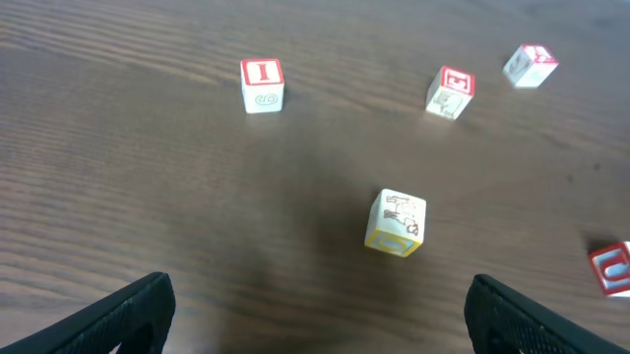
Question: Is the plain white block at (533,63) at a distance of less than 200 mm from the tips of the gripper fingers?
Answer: Nope.

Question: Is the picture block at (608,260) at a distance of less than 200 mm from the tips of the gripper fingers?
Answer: Nope.

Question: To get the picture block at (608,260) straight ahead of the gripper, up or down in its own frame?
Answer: Down.

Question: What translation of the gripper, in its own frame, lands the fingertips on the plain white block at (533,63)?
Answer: Right 212 mm, up 36 mm, forward 259 mm.

